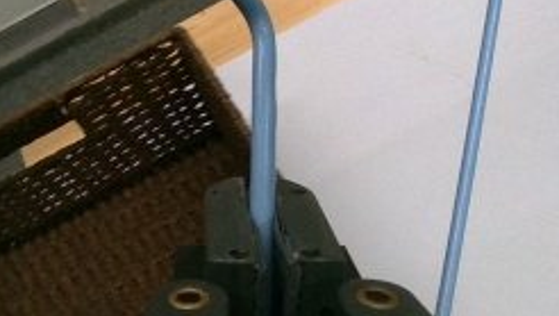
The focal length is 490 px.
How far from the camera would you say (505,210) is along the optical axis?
0.348 meters

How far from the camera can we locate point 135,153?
1.228 ft

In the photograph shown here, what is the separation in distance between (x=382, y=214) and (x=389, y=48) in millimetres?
148

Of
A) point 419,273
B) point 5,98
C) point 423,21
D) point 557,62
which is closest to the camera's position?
point 419,273

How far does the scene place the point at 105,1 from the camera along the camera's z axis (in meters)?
1.396

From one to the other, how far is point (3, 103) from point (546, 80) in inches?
50.89

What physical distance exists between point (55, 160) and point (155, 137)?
0.077 meters

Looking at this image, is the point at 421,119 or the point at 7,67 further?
the point at 7,67

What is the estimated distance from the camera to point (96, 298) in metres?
0.342

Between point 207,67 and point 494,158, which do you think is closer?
point 207,67

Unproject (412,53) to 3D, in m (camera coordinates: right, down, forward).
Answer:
(0.104, -0.083, 0.422)

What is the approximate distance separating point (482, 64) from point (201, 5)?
1.065 m

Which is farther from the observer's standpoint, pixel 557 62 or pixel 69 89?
pixel 557 62

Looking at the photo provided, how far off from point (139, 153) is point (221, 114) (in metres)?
0.097

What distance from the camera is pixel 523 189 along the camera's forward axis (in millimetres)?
354

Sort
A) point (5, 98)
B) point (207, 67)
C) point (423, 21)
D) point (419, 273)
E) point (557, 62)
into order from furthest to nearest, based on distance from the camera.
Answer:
1. point (5, 98)
2. point (423, 21)
3. point (557, 62)
4. point (419, 273)
5. point (207, 67)

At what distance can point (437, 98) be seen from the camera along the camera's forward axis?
39.8 cm

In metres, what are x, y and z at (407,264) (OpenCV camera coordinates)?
(0.083, 0.071, 0.336)

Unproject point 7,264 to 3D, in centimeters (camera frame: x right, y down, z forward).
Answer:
(-21.9, 8.6, 36.5)

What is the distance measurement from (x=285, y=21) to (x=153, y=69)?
0.196 metres

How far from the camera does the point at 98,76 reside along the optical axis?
0.302m

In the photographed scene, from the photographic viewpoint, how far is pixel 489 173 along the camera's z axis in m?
0.362

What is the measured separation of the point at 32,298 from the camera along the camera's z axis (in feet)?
1.142
